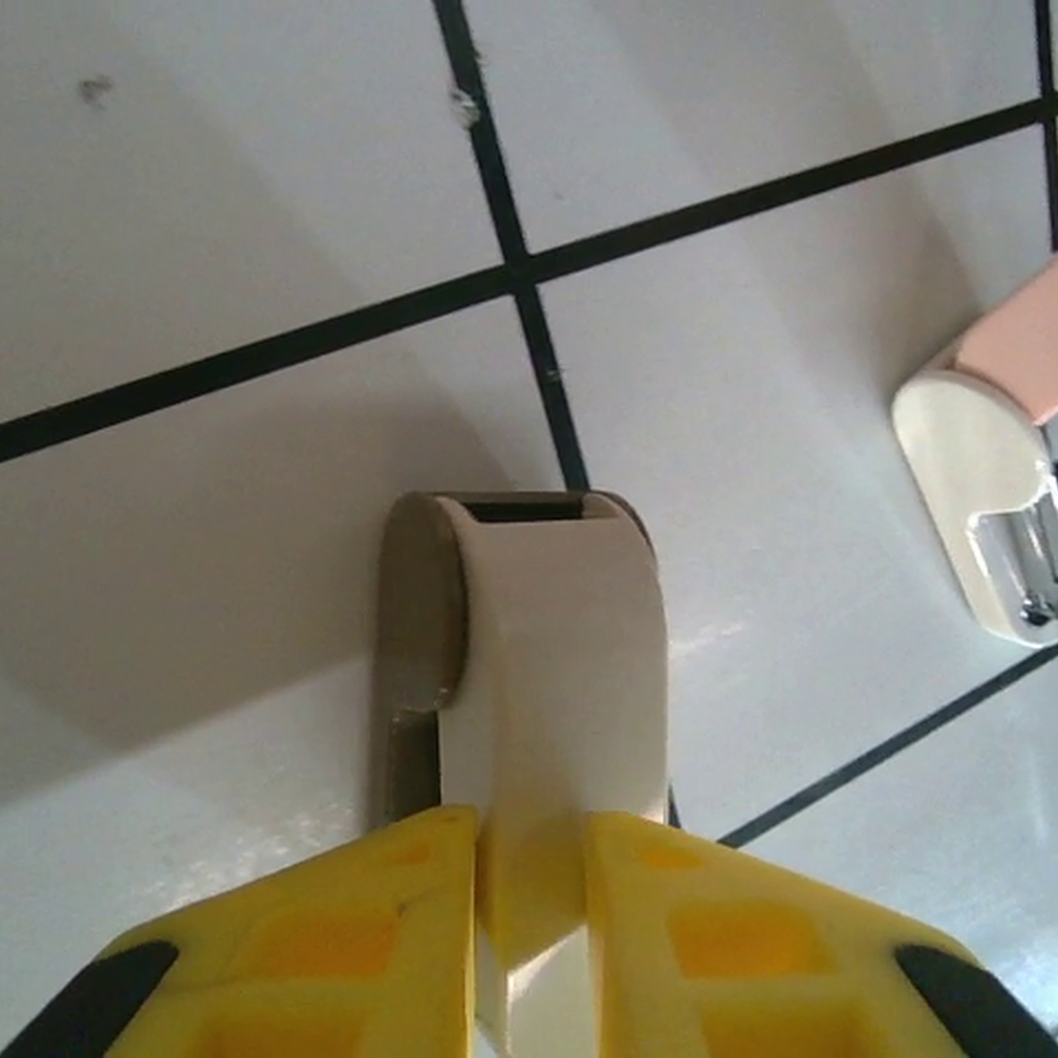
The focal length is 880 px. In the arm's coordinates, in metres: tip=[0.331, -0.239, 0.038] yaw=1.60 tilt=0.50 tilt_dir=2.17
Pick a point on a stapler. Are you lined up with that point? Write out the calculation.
Stapler: pixel (1010, 439)
Spot straight below the gripper: (531, 851)
Gap right in the image ≈ 0.079 m
Gap up in the image ≈ 0.041 m
Image right, in the arm's axes = (cos(yaw), sin(yaw)) = (cos(1.60), sin(1.60)) = (-0.029, 1.000)
Image up, in the arm's axes = (-sin(yaw), cos(yaw)) = (-1.000, -0.029)
Move = gap right × image right + gap up × image up = 0.079 × (-0.029, 1.000) + 0.041 × (-1.000, -0.029) = (-0.043, 0.078) m
Target = tip + move = (0.331, -0.239) + (-0.043, 0.078) = (0.288, -0.161) m
Length of the move = √((-0.043)² + 0.078²) = 0.089 m
Lined up (within 0.02 m)? 0.089 ≥ 0.02, so no
